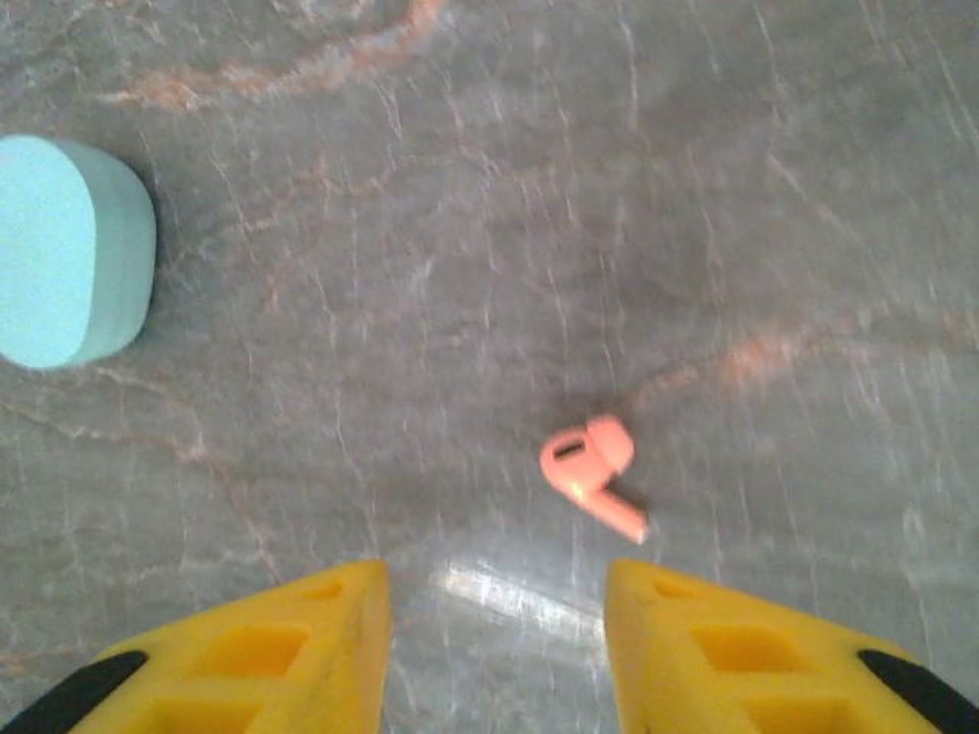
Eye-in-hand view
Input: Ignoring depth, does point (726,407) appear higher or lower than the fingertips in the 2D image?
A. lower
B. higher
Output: B
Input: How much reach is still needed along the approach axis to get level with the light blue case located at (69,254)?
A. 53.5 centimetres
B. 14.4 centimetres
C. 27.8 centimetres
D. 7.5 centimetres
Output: D
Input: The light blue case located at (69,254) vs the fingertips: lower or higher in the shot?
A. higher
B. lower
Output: A
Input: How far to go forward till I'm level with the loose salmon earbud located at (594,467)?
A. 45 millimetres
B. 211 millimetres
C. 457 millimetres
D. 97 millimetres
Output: A
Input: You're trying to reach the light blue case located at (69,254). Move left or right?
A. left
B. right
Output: A
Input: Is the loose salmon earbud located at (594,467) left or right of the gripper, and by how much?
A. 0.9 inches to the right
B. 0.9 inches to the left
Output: A
